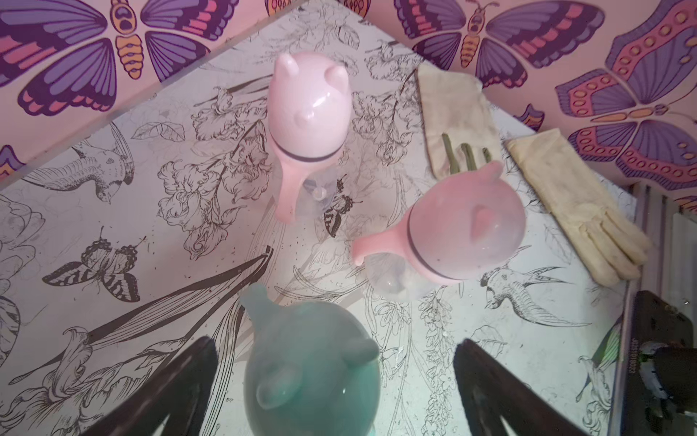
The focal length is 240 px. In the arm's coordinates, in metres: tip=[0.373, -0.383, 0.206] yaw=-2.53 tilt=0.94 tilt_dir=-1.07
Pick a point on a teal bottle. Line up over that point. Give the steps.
Teal bottle: at (309, 370)
Where the gripper would land: (334, 351)
Offset right in the picture ≈ -0.010 m
Offset up in the picture ≈ -0.006 m
Picture right, in the arm's axes = (cos(yaw), sin(yaw)) = (cos(-2.53), sin(-2.53)) = (-0.819, -0.574)
Picture up, in the arm's axes = (-sin(yaw), cos(yaw)) = (0.574, -0.819)
Move = offset right * picture right + offset up * picture up = -0.010 * (-0.819, -0.574) + (-0.006) * (0.574, -0.819) = (0.005, 0.011) m
New position = tip + move = (0.373, -0.383) + (0.005, 0.011) = (0.378, -0.372) m
Distance to move = sqrt(0.005^2 + 0.011^2) = 0.012 m
Lined up before the move (within 0.02 m)? 0.012 < 0.02, so yes
